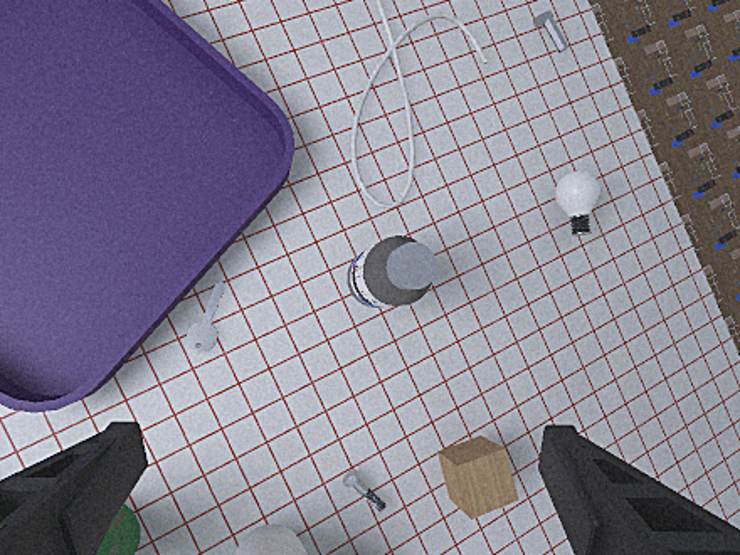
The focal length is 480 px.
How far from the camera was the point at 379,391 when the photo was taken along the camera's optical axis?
15.42 inches

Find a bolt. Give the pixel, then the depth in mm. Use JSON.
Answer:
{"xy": [364, 490], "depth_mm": 372}

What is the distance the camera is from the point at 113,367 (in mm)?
321

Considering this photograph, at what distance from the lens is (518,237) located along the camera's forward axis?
1.420 feet

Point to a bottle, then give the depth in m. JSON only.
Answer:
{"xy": [392, 273], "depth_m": 0.298}

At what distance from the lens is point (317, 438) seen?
1.236 ft

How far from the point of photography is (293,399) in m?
0.38

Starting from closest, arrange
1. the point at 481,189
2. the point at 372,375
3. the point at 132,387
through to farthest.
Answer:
the point at 132,387 < the point at 372,375 < the point at 481,189

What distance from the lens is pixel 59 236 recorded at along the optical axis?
344 millimetres

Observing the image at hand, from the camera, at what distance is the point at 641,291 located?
0.46 metres

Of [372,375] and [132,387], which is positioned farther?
[372,375]

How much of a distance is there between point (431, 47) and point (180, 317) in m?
0.31

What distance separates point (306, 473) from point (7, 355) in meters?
0.23

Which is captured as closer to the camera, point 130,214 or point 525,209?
point 130,214

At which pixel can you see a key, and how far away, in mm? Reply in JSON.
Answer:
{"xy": [206, 327], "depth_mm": 361}

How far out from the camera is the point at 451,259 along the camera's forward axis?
0.42 metres

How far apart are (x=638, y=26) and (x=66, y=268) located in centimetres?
193.5

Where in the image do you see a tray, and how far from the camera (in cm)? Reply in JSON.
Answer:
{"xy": [83, 174], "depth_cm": 35.1}

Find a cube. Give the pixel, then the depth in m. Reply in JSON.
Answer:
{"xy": [478, 476], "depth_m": 0.362}

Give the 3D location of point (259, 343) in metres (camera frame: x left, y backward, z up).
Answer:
(0.086, -0.373, -0.052)

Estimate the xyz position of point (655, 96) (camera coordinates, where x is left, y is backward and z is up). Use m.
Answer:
(-0.975, -1.649, 0.617)
